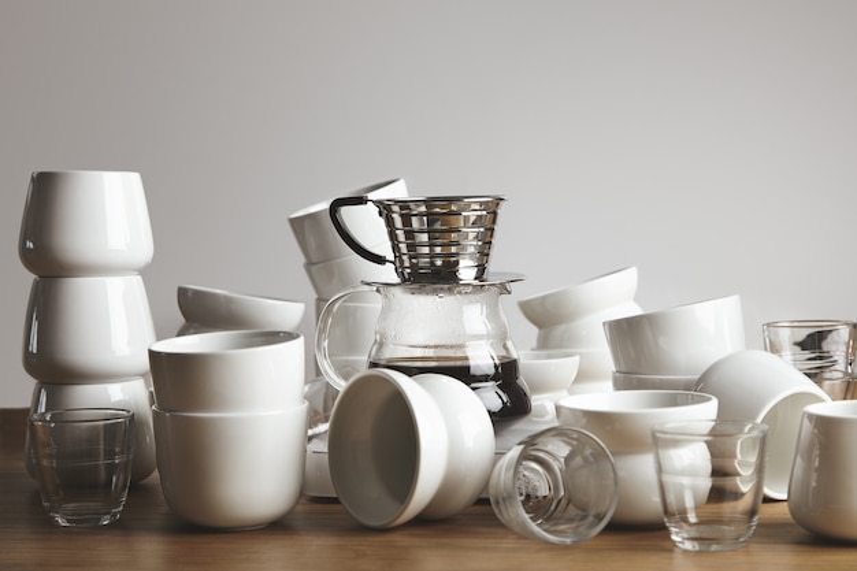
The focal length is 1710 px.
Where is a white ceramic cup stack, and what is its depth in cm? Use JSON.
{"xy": [352, 312], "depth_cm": 151.1}
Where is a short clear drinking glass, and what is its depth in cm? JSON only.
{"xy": [711, 481], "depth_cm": 116.4}
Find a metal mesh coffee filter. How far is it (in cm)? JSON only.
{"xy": [431, 236], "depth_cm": 130.6}
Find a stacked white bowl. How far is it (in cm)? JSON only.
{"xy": [88, 297], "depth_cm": 139.3}
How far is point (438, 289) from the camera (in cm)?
132.0
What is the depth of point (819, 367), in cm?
144.1
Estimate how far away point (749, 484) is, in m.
1.164
